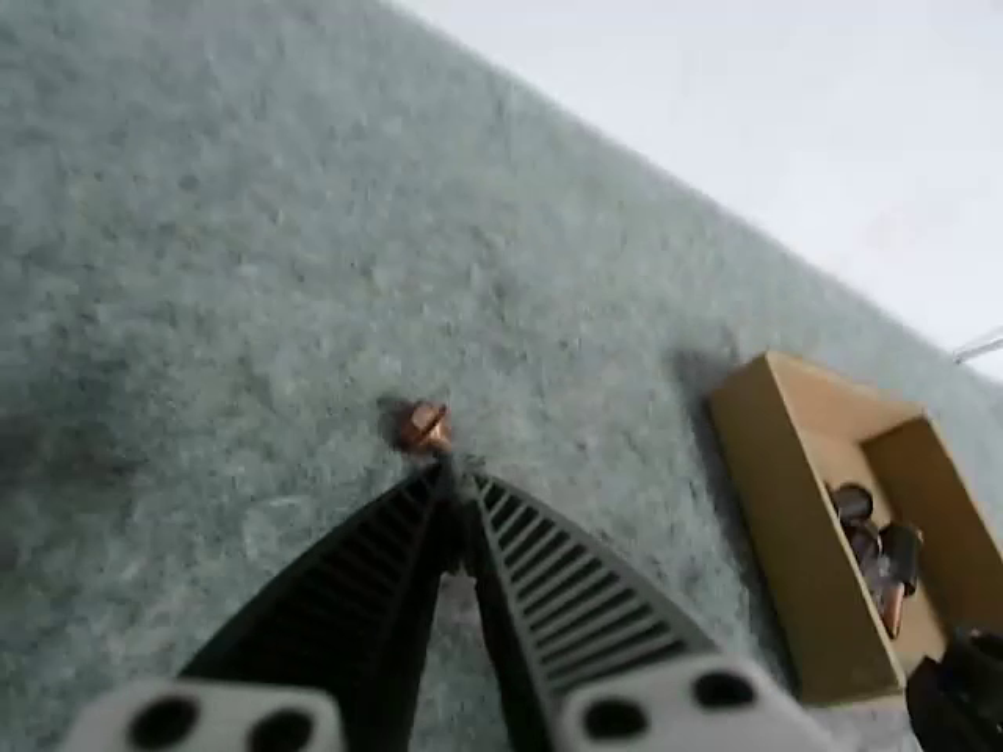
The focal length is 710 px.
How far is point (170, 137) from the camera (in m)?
0.244
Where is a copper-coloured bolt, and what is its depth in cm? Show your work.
Location: (427, 431)
Edges: (424, 401), (424, 451)
Size in pixels = 451 - 401 = 50 px
Physical size ≈ 1.6 cm
Depth = focal length * physical size / size in pixels = 710 * 1.6 / 50 = 22.7 cm
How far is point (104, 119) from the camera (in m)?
0.232
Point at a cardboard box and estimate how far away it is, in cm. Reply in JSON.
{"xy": [778, 423], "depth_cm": 31.2}
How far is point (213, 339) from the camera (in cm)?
21.0
